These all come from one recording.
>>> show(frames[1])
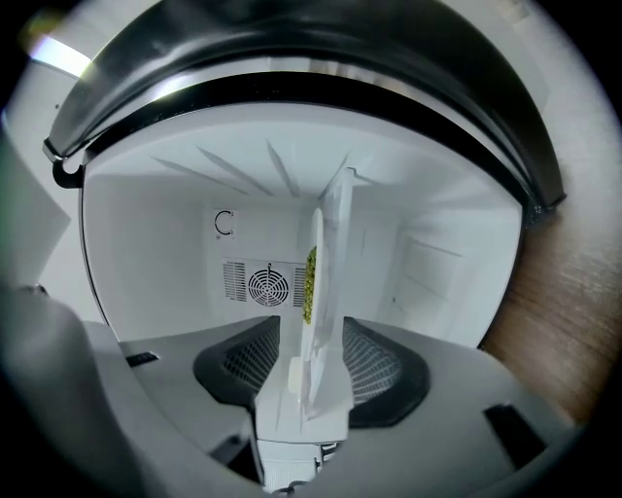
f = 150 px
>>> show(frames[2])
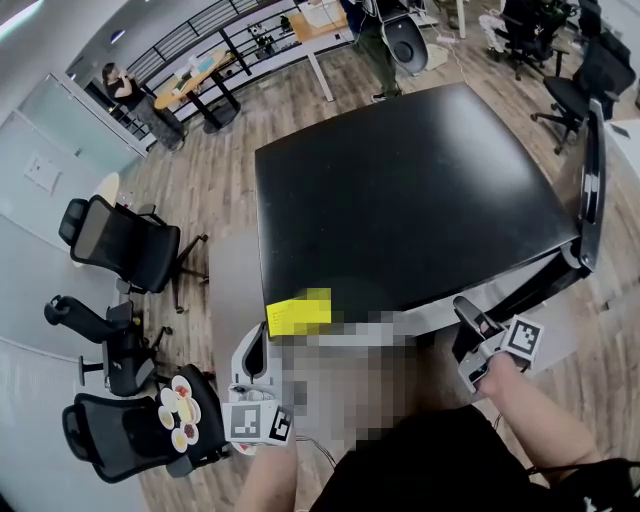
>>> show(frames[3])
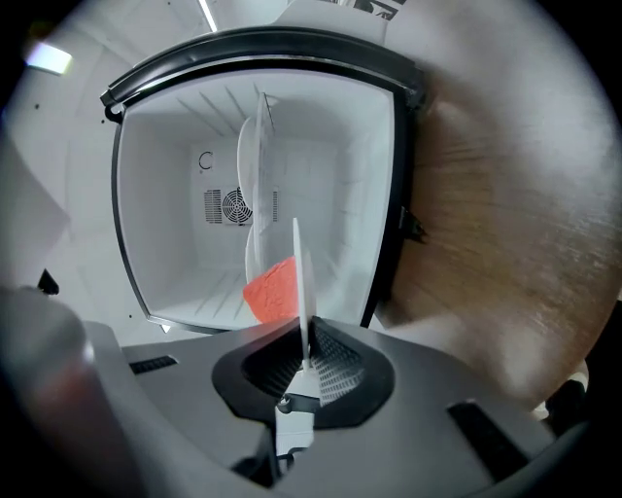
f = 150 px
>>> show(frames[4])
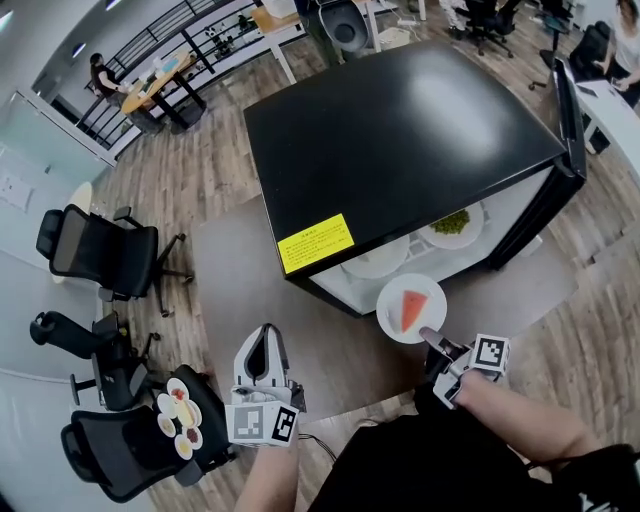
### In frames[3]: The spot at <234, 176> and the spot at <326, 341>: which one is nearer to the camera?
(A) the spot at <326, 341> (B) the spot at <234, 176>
A

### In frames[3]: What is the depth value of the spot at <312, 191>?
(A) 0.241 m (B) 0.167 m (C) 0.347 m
C

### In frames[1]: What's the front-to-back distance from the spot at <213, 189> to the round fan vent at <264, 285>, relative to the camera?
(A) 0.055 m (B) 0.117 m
B

